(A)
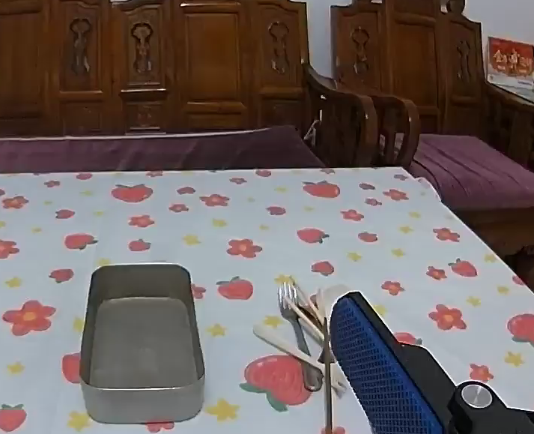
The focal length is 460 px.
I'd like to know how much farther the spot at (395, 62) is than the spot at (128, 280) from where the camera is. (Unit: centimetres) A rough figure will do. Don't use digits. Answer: One hundred eleven centimetres
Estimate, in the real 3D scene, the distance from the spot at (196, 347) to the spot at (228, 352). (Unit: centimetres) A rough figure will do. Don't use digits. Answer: Five centimetres
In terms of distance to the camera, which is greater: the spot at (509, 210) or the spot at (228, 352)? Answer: The spot at (509, 210)
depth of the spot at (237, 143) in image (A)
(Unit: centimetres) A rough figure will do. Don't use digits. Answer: One hundred forty-seven centimetres
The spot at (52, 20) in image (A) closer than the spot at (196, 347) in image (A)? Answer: No
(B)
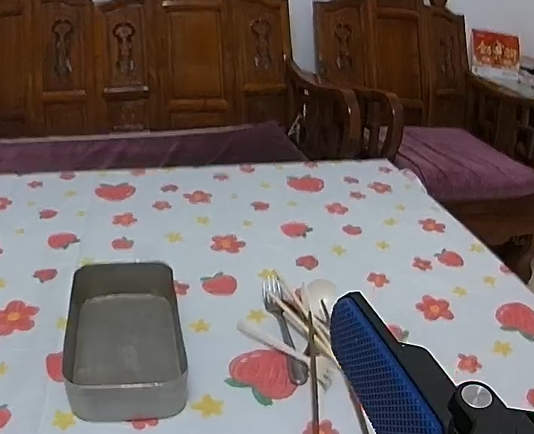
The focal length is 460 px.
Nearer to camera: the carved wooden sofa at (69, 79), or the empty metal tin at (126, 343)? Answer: The empty metal tin
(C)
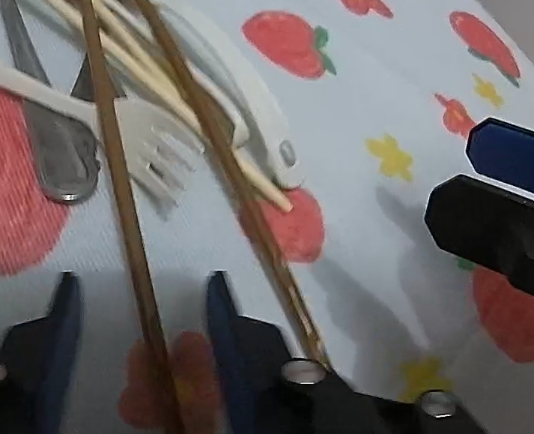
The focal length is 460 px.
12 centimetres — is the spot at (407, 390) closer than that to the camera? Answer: No
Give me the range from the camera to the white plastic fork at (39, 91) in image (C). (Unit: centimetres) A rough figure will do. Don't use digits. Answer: Fourteen centimetres
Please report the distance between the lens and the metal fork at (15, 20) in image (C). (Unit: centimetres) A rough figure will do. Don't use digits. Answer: Sixteen centimetres
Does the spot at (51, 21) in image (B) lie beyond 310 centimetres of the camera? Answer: No
